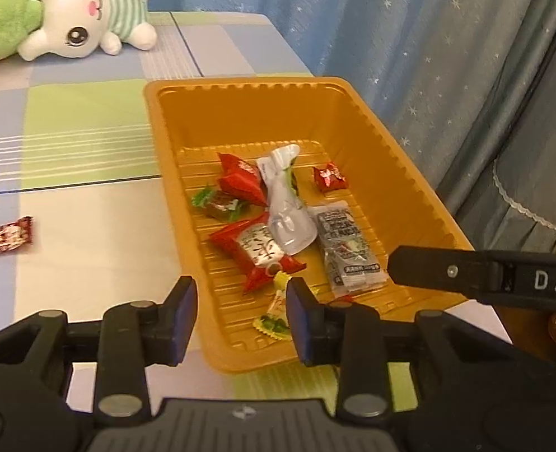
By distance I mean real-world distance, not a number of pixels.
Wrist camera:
Q1. What's the as-the-crow-flies distance from pixel (468, 40) to pixel (475, 265)? Round it.
A1. roughly 44 in

Q2. How far does the camera sit from pixel (90, 302)? Round it.
A2. 11 in.

Q3. Which of pixel (126, 234) and pixel (468, 40) is at the front, depth-wise?
A3. Looks like pixel (126, 234).

Q4. please estimate depth for pixel (426, 59)
Round it.
A4. Close to 43 in.

Q5. whether pixel (262, 165) is farther from the viewer than pixel (475, 265)
(yes/no)
A5. yes

Q6. what is distance of pixel (62, 63) to the camera
Round it.
A6. Pixel (62, 63) sits about 18 in away.

